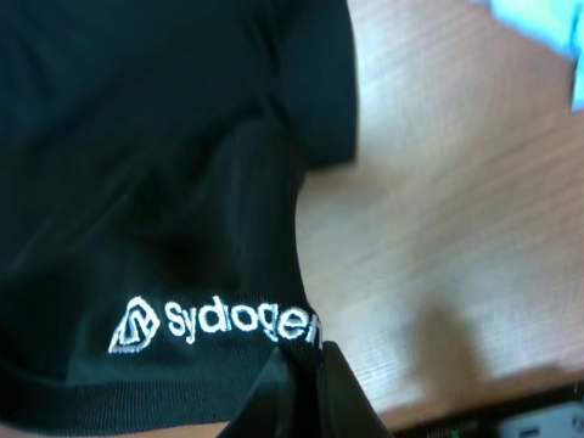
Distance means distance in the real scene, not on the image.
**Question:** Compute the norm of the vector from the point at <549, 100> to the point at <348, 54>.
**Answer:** 14.4 cm

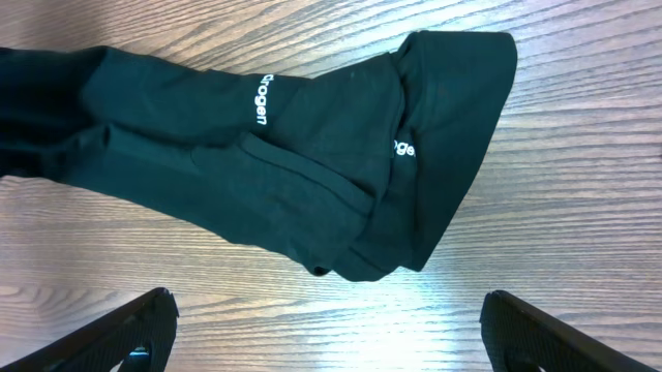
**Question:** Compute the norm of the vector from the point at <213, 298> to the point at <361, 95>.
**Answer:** 27.6 cm

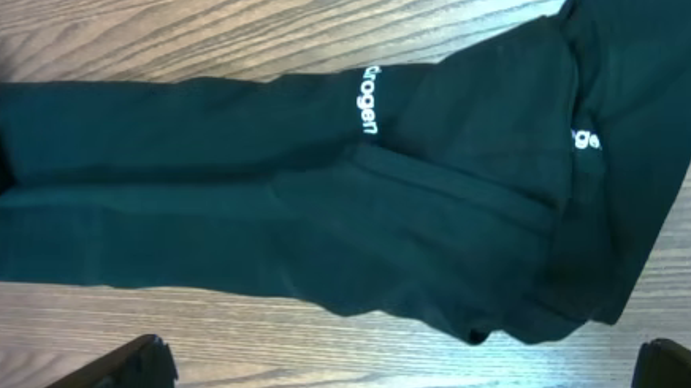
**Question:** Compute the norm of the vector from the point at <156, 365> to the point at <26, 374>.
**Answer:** 50.7 cm

